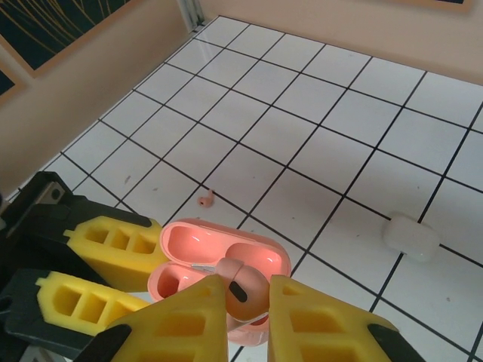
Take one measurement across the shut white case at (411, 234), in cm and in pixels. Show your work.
Physical span ≈ 4.3 cm
Edge pixels: (402, 253), (417, 223)
Span in the image = √((417 − 402)² + (253 − 223)²) = 34 px
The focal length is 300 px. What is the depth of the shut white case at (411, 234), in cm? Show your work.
Distance from the camera = focal length × physical span ÷ span in the image = 300 × 4.3 ÷ 34 = 37.9 cm
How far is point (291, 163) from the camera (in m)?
0.48
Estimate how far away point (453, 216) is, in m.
0.39
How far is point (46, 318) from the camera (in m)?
0.12
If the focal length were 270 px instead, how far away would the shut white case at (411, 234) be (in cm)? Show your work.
Distance from the camera = focal length × physical span ÷ span in the image = 270 × 4.3 ÷ 34 = 34.1 cm
